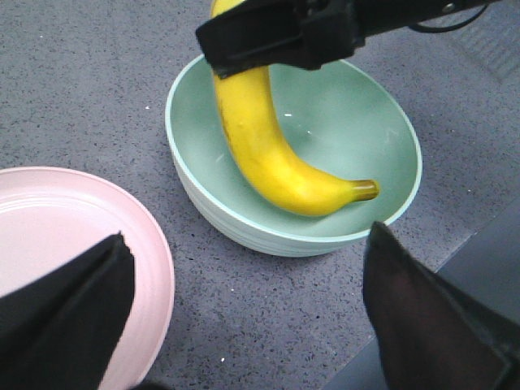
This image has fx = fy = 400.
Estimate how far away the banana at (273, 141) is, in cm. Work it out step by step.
Physical span ≈ 13.7 cm
Opposite edges: (213, 78), (338, 209)
Span in pixels = √((338 − 213)² + (209 − 78)²) = 181 px
Distance = focal length × physical span ÷ span in pixels = 400 × 13.7 ÷ 181 = 30.3 cm
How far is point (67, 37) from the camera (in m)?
0.438
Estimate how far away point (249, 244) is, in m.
0.274
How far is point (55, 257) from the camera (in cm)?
29.3
